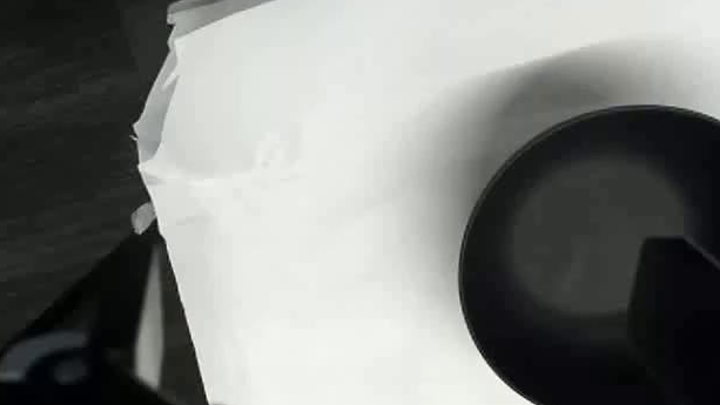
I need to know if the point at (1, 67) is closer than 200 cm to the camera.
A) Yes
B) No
A) Yes
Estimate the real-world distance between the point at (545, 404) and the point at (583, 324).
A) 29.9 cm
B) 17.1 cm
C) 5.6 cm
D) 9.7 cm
C) 5.6 cm
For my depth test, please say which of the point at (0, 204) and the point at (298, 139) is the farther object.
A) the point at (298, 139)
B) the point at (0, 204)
B) the point at (0, 204)
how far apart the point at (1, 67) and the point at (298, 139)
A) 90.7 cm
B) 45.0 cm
A) 90.7 cm
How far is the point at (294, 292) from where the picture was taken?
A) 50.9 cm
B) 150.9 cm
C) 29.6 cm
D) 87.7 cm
A) 50.9 cm
